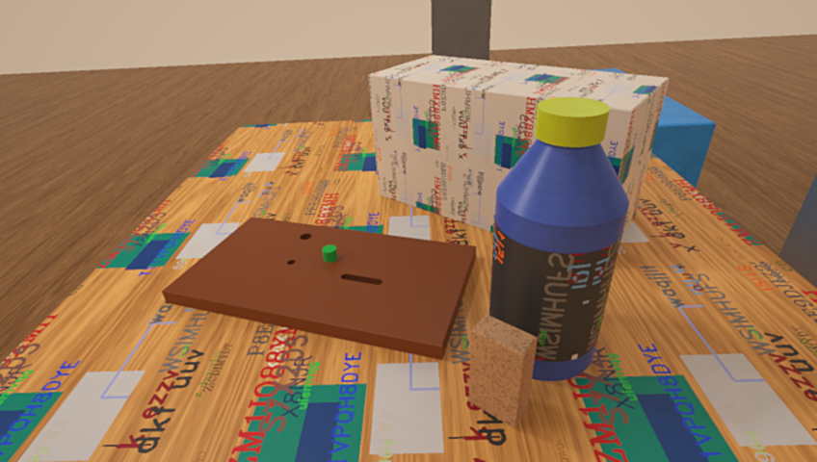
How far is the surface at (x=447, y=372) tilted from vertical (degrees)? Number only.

90

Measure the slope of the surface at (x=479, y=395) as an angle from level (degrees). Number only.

90

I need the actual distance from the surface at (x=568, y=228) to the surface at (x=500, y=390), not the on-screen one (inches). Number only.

3

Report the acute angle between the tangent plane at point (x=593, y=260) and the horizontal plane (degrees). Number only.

90

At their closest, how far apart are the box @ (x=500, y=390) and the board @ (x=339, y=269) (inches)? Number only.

1

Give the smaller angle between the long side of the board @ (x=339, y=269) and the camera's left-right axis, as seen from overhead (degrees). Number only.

18

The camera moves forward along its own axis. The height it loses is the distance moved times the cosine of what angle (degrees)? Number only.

59

